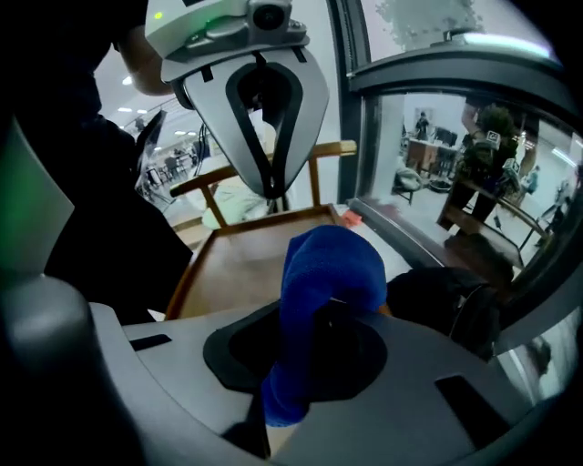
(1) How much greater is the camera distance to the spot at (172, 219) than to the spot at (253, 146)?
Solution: 1.371 m.
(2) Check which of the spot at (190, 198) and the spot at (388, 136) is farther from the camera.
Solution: The spot at (190, 198).
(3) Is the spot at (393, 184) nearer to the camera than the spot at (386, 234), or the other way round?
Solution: The spot at (386, 234).
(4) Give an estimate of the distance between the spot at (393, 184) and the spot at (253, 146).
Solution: 1.141 m.
